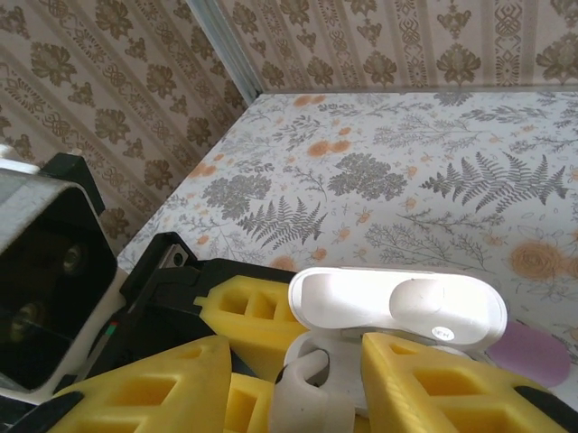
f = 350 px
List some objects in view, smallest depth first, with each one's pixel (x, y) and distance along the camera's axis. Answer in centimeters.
white earbud charging case: [459, 313], 9.6 cm
purple round object: [535, 354], 28.2 cm

